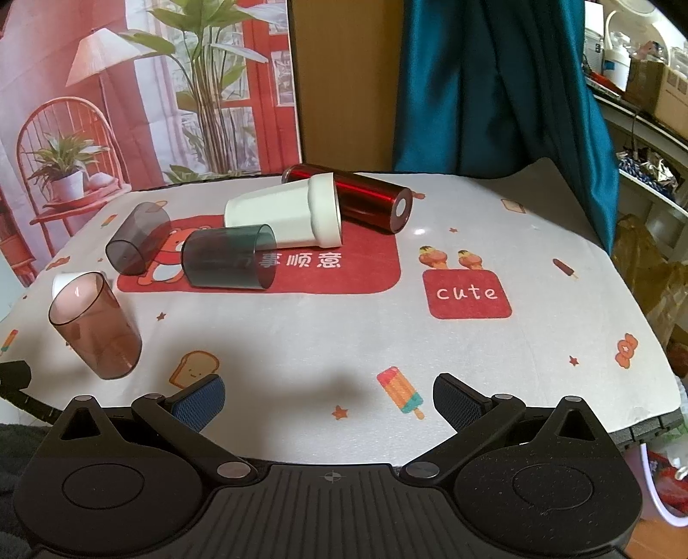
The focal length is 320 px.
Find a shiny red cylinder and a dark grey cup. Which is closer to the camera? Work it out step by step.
Shiny red cylinder: at (366, 198), depth ≈ 38.3 cm
Dark grey cup: at (230, 257), depth ≈ 30.3 cm
Comparison: 30.3 < 38.3
Closer: dark grey cup
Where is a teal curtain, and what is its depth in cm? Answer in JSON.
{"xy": [495, 86], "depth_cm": 37.3}
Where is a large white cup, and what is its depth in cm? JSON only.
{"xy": [286, 215], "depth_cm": 33.9}
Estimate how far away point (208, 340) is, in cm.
29.3
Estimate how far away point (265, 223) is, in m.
0.32
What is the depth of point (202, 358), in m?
0.28
